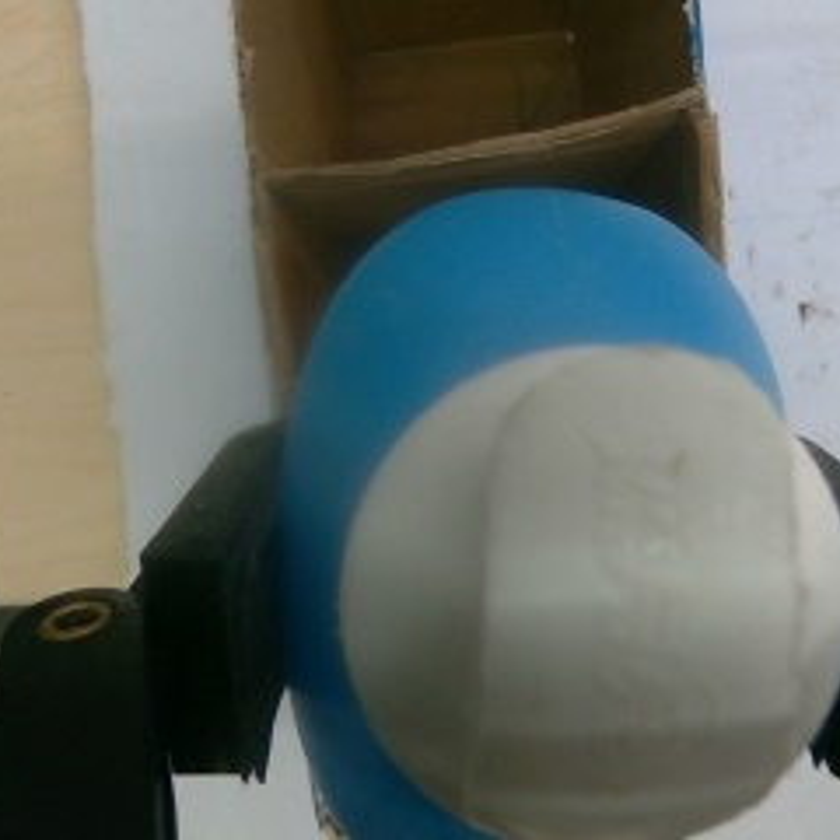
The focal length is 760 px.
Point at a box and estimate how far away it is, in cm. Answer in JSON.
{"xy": [425, 99], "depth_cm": 31.8}
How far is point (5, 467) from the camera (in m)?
0.350
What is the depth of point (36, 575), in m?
0.353
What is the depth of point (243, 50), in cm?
15.5
